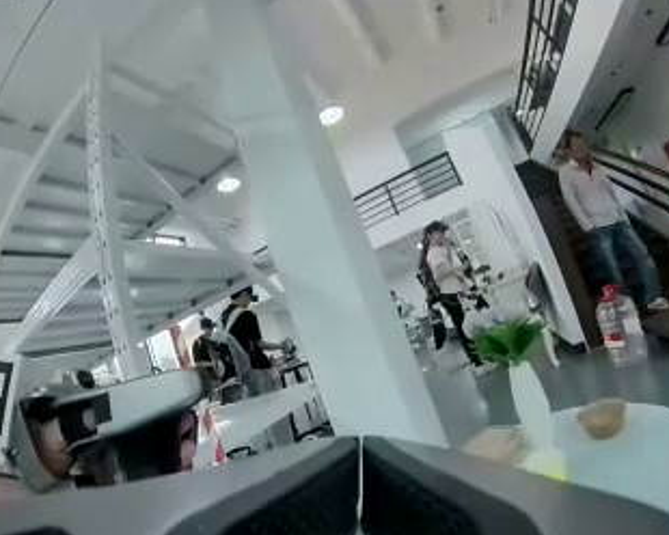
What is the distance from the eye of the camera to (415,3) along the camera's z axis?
4.942 m

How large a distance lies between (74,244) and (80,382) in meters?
1.326

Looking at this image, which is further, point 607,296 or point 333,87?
point 333,87

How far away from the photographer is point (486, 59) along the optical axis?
5.708 meters

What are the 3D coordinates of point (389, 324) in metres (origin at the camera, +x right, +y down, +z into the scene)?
(0.148, 0.155, 0.864)

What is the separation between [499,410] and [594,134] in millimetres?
4820

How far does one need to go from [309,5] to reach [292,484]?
6.257 metres

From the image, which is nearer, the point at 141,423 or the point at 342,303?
the point at 141,423

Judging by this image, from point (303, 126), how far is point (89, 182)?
574 millimetres

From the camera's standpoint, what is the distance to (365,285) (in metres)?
0.827

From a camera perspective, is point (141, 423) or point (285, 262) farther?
point (285, 262)

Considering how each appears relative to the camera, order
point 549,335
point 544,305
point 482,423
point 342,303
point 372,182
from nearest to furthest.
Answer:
point 342,303, point 482,423, point 549,335, point 544,305, point 372,182

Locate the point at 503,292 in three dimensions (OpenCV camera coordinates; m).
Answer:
(1.580, 0.232, 2.815)

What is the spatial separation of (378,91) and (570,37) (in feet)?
15.023

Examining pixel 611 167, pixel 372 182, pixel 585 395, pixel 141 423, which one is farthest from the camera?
pixel 372 182

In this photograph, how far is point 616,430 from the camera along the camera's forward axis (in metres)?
0.489

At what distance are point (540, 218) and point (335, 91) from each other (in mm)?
6056

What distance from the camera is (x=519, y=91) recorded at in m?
4.802

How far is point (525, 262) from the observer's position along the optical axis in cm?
290.4

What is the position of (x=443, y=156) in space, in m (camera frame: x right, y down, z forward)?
(2.159, -2.240, 6.136)

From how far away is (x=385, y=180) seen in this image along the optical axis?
6474mm

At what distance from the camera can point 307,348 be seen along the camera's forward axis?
0.830 m

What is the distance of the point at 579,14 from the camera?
205.2 centimetres
